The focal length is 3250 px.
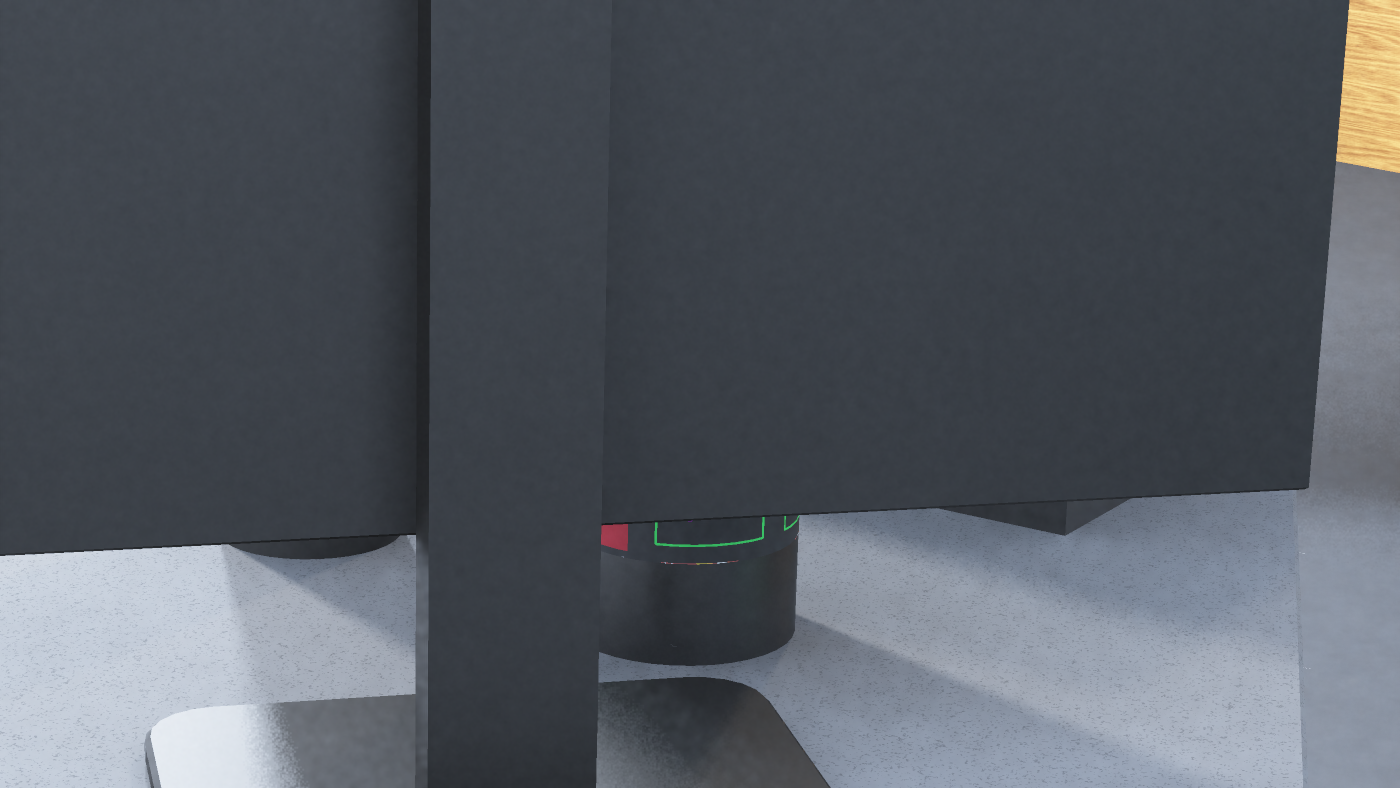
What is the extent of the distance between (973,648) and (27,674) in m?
0.353

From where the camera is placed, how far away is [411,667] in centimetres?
120.1

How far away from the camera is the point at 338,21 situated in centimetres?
98.8

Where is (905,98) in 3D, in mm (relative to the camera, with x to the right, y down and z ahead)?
(66, -94, 1038)

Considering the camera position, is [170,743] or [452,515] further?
[170,743]

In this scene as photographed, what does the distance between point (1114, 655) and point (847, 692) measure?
11.3 cm

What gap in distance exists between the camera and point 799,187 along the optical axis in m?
1.038

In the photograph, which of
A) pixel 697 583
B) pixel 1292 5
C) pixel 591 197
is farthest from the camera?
pixel 697 583

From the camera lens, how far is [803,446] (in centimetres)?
106.3

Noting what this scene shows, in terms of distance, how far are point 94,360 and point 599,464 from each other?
159 mm

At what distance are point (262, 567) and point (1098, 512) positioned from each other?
0.359 m

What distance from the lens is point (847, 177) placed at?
104.1 cm

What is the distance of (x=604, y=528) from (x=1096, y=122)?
263mm

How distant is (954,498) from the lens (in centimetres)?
108.2

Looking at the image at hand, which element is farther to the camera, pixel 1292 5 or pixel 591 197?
pixel 1292 5

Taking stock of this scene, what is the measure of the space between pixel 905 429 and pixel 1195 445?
0.339 feet

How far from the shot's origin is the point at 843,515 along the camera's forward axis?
1.388 metres

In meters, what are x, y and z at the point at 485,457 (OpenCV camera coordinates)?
(-0.067, 0.020, 1.010)

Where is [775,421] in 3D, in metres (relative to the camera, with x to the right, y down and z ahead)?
(0.025, 0.009, 1.059)

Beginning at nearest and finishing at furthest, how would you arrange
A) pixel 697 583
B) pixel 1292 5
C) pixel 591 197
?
pixel 591 197 → pixel 1292 5 → pixel 697 583

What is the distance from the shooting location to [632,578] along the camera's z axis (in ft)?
3.955

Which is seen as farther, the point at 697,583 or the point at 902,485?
the point at 697,583

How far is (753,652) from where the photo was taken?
4.001 feet
